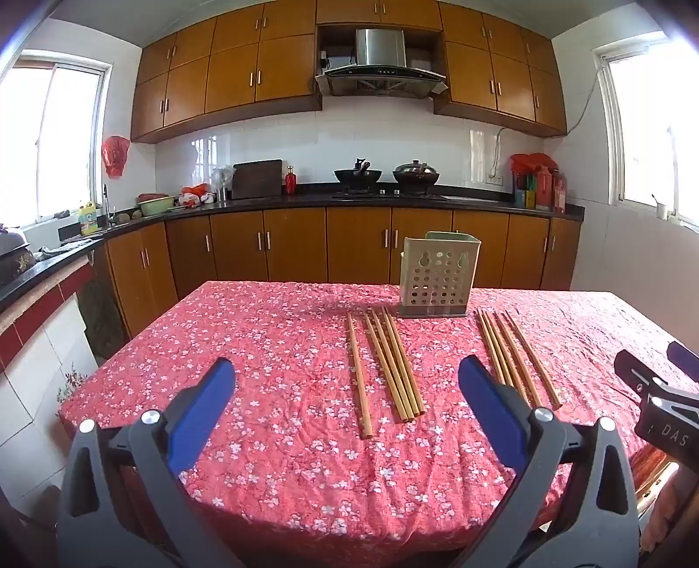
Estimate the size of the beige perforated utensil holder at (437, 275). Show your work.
True size ≈ 15.8 cm
Edge pixels: (436, 317), (442, 231)
Apparent size = sqrt((442 - 436)^2 + (317 - 231)^2) = 86 px
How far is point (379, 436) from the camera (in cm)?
23.5
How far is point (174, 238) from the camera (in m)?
1.574
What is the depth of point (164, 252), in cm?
155.6
